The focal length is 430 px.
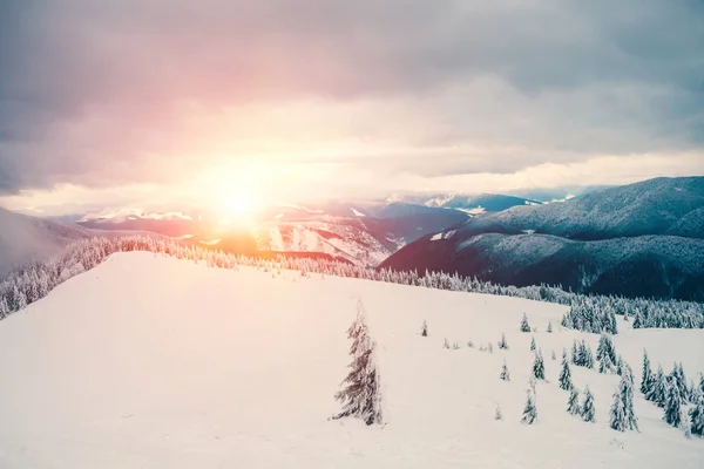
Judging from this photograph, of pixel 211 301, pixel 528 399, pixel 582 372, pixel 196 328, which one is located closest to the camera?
pixel 528 399

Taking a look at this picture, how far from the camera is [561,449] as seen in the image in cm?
2455

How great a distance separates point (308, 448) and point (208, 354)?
29.6 metres

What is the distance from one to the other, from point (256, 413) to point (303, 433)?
5907 millimetres

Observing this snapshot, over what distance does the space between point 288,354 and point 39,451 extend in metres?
28.4

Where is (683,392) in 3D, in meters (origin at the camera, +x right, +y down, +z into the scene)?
(30.82, 14.67, 39.88)

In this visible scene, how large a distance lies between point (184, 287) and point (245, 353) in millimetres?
35468

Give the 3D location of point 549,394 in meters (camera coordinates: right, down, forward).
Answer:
(16.93, 13.71, 36.72)

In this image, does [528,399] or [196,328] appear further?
[196,328]

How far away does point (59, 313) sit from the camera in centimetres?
6469

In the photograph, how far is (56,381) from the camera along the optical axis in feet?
136

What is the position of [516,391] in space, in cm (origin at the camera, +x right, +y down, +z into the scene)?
(1409, 1339, 3666)

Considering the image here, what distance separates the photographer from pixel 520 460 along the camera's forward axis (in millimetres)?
22719

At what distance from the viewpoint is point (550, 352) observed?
193 feet

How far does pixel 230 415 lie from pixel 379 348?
25.0 m

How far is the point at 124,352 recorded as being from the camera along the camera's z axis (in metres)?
49.8

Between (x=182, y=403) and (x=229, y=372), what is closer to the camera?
(x=182, y=403)

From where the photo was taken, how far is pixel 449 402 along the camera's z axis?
32.3 m

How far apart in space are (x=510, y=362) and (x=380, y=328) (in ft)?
78.3

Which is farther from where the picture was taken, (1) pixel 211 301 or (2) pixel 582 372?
(1) pixel 211 301

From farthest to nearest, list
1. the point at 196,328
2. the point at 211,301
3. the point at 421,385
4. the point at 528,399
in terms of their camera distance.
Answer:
1. the point at 211,301
2. the point at 196,328
3. the point at 421,385
4. the point at 528,399

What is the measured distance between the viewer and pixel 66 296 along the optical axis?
7275 cm

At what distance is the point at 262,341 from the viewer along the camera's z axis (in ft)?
180
